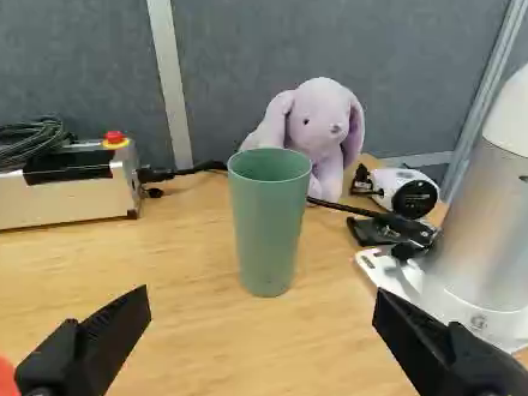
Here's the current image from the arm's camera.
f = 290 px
**Question:** Which way, left or right in the image, would the green cup be shoved if the red button at (114, 138) were pushed straight into it?
(1) right
(2) left
**Answer:** 1

**Question:** Suppose the red button at (114, 138) is centered in the frame; which way should the camera turn to center the green cup instead, left or right?
(1) right
(2) left
**Answer:** 1

**Question:** Would the green cup need a longer hook than the red button at (114, 138) to pull it in to the camera?
(1) yes
(2) no
**Answer:** 2

**Question:** Assuming identical actual sizes, which would cover fewer pixels: the green cup or the red button at (114, 138)?
(1) the red button
(2) the green cup
**Answer:** 1

